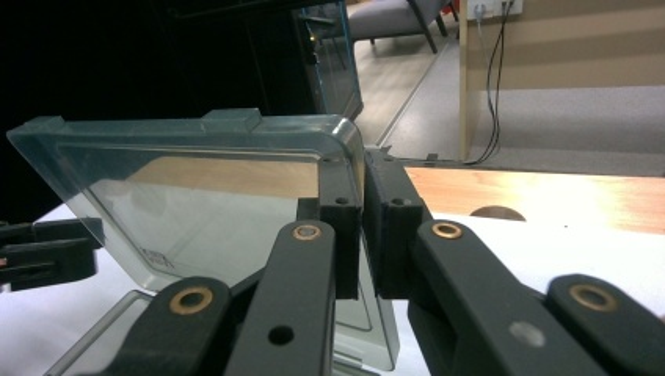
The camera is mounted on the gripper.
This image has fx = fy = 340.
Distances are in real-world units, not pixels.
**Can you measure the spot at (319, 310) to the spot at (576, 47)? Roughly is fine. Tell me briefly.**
roughly 142 cm

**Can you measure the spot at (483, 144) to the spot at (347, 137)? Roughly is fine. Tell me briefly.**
roughly 169 cm

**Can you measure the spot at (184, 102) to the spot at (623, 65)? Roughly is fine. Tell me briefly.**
roughly 147 cm

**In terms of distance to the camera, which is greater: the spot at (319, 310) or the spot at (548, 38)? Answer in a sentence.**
The spot at (548, 38) is deeper.

